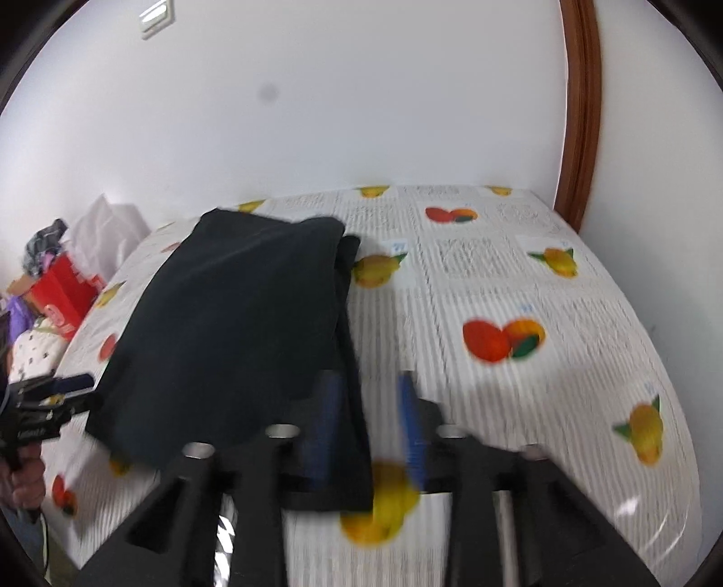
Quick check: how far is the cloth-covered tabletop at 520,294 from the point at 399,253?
Around 15.5cm, point to point.
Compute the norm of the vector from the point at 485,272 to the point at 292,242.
Close to 21.6cm.
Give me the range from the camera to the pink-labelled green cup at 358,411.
No pink-labelled green cup in view, so I can't say.
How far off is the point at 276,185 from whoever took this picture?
Depth: 50.1cm.
